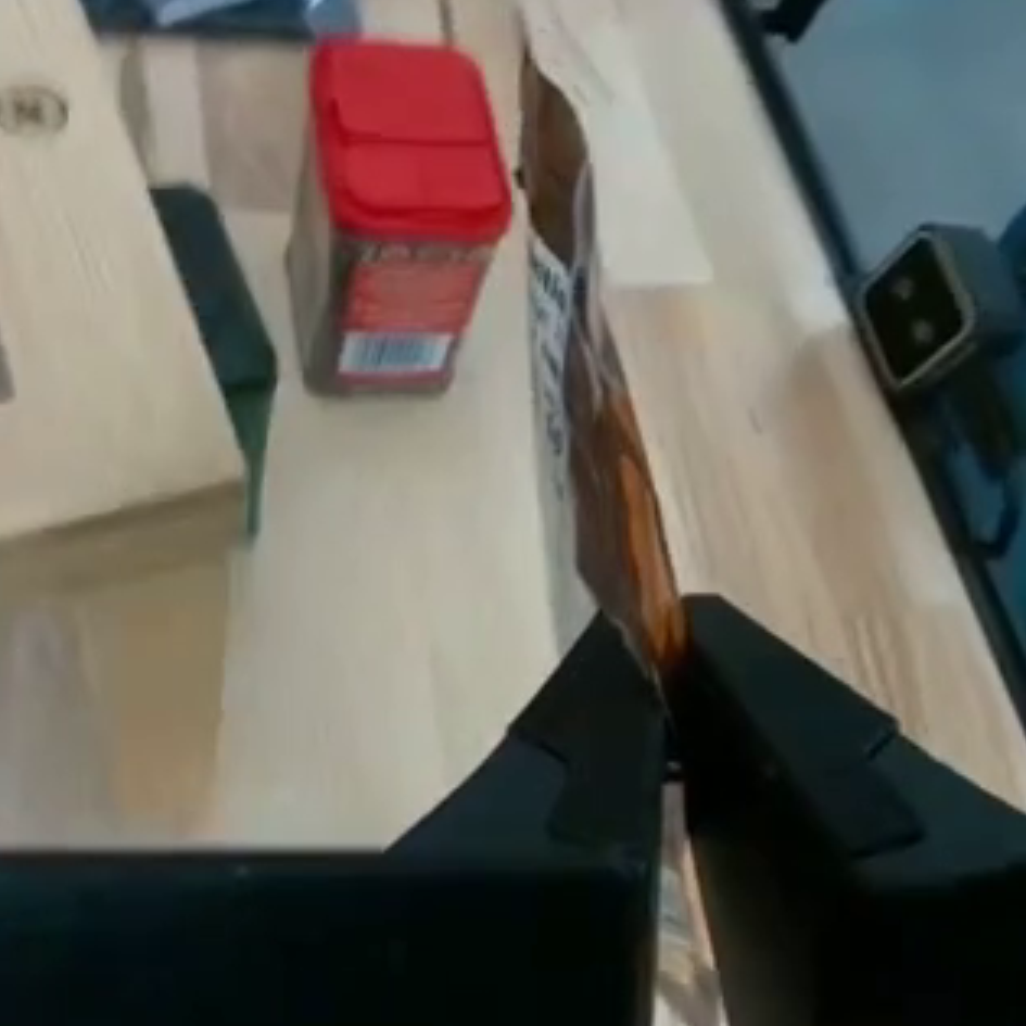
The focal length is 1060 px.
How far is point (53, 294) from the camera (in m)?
0.13
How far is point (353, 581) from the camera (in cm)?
30.5
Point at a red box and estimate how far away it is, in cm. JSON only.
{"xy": [402, 190], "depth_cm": 26.7}
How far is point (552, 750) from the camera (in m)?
0.07
